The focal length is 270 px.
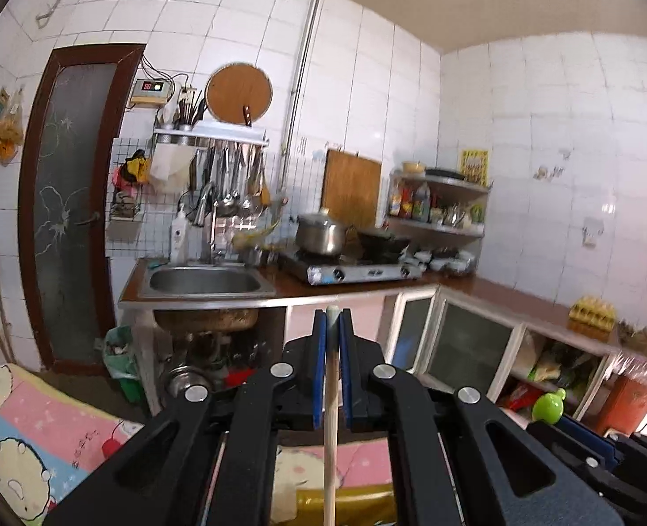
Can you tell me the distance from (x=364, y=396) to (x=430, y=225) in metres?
1.82

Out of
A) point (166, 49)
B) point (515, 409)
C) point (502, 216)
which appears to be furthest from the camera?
point (502, 216)

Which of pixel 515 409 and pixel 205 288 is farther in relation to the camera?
pixel 515 409

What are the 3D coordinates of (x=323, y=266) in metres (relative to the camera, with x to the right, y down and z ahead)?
(0.001, 0.014, 1.158)

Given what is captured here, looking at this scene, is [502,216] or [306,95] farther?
[502,216]

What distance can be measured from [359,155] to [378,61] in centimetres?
78.6

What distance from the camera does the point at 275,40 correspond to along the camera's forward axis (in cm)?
120.0

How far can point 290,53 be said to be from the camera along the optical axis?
1269mm

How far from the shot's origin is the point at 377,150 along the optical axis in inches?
69.00

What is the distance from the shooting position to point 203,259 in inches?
52.08

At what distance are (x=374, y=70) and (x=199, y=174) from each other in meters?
1.40

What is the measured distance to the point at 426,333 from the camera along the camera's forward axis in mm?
1520

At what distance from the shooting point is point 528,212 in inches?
56.36

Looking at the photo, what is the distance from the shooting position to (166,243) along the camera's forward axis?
1.23m

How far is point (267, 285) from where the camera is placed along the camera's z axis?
3.581ft

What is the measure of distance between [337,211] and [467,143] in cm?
122.8

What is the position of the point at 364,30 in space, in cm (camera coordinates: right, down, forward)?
(28.6, -169.3, 144.5)
